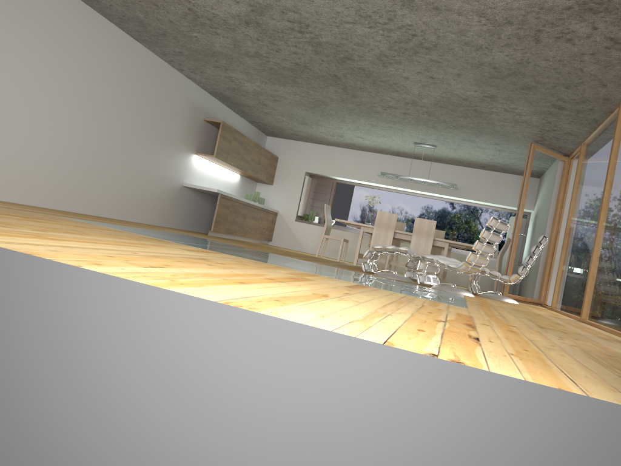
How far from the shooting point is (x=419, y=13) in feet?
15.8

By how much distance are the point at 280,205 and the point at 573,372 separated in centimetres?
1062

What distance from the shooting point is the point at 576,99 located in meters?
6.11

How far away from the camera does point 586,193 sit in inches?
273

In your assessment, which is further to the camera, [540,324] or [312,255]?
[312,255]

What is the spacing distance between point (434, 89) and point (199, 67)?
350 centimetres

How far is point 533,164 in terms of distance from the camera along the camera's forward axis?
8.26 meters

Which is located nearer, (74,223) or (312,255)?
(74,223)

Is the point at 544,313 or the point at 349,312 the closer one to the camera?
the point at 349,312

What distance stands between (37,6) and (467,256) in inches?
217

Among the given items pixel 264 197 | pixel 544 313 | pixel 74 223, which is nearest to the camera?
pixel 74 223

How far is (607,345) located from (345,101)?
18.7 feet

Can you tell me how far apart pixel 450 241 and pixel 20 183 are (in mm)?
6393

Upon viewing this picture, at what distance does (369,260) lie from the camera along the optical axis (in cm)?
714

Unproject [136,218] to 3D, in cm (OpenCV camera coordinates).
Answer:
(-263, 2, 813)

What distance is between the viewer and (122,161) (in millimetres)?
7554

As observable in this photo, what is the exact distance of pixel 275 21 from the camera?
5.69 meters

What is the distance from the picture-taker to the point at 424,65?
6.04m

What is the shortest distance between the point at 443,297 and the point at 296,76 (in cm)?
401

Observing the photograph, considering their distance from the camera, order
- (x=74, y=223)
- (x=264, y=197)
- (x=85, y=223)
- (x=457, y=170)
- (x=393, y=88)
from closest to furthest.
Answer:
(x=74, y=223) → (x=85, y=223) → (x=393, y=88) → (x=457, y=170) → (x=264, y=197)

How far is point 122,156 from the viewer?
24.7ft

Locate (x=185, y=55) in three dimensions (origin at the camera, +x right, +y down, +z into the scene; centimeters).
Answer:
(-175, -226, 755)

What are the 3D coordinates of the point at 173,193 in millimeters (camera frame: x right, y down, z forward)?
(-2290, -395, 9002)
